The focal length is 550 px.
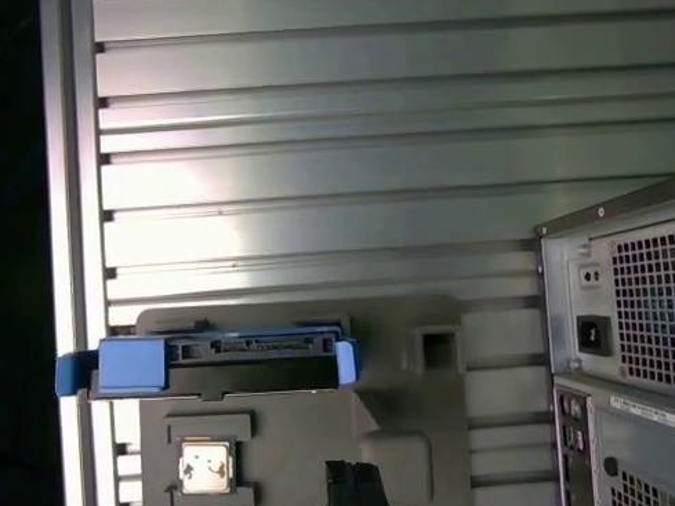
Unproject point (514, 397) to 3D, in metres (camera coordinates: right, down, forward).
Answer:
(0.121, 0.100, 0.375)

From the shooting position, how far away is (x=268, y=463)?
0.354m

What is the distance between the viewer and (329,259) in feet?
1.238

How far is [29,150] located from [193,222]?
1028mm

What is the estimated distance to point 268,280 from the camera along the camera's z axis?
374 millimetres

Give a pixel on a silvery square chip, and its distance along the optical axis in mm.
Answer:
(204,465), 340 mm

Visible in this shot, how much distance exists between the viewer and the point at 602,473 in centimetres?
30.8

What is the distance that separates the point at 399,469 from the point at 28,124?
49.90 inches

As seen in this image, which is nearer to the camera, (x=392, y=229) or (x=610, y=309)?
(x=610, y=309)

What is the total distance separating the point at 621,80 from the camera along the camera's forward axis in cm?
40.2

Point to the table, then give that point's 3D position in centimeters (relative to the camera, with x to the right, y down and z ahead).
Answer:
(291, 122), at (-3.2, -9.1, 38.5)

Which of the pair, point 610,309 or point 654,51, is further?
point 654,51

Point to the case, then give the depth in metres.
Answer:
[663, 356], 0.275 metres

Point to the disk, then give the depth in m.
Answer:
(238, 359), 0.215 m

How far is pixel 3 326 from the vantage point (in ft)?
3.775

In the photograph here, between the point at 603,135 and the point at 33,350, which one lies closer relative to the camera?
the point at 603,135

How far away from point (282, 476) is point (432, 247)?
0.608ft

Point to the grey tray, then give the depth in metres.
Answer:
(417, 397), 0.366 metres

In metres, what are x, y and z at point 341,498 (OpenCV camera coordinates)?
(0.001, 0.059, 0.129)

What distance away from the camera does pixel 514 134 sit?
39.3 centimetres

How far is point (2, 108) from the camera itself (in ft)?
3.931

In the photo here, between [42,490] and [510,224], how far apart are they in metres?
1.191
